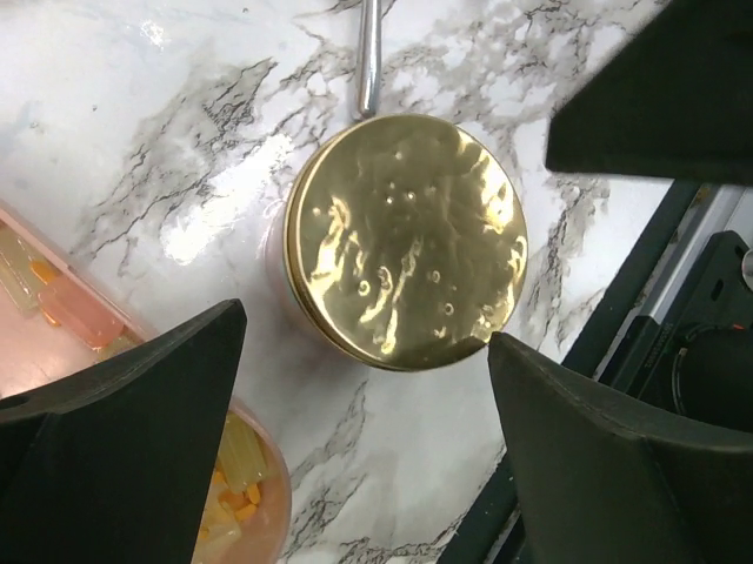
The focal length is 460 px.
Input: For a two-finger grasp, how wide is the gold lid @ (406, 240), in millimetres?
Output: 83mm
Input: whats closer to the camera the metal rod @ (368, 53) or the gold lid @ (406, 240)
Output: The gold lid
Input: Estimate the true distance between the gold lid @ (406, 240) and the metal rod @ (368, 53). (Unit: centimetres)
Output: 10.3cm
